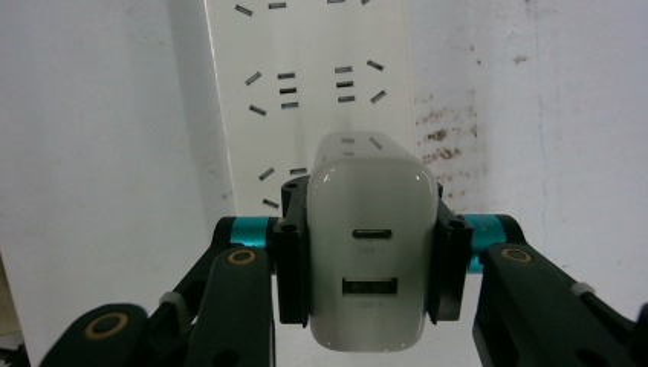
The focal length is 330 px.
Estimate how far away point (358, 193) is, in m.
0.076
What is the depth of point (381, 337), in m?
0.086
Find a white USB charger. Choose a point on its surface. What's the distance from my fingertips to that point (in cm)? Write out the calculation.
Where the fingertips would meet: at (349, 202), depth ≈ 11.2 cm
White USB charger: at (367, 254), depth ≈ 8.0 cm
Ahead = object depth − fingertip depth = 8.0 − 11.2 = -3.2 cm
Right of the fingertips ≈ 0.2 cm
Down from the fingertips ≈ 1.1 cm
Straight-line distance = √(ahead² + right² + down²) = √((-3.2)² + 0.2² + 1.1²) = 3.4 cm
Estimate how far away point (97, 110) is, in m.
0.169
